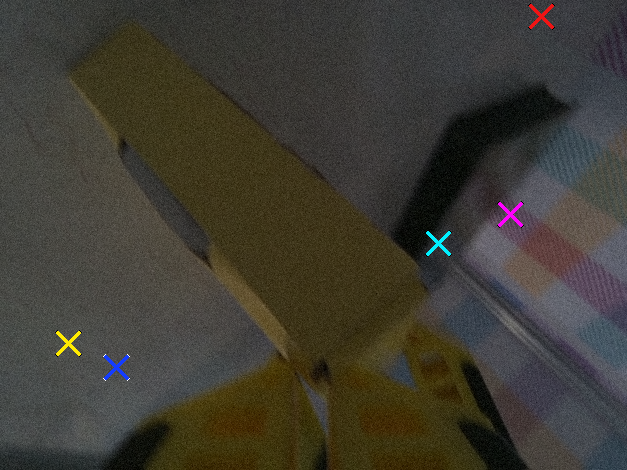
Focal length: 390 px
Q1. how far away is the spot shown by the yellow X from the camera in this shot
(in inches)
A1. about 9 in

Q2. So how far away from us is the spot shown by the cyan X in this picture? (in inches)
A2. about 18 in

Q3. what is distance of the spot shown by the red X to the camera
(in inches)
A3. about 12 in

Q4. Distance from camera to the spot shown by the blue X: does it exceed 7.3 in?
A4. yes

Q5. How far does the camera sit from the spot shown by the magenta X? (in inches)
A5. about 28 in

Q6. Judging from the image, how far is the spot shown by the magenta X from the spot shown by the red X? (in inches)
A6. about 18 in

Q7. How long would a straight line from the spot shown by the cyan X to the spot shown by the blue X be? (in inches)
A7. about 14 in

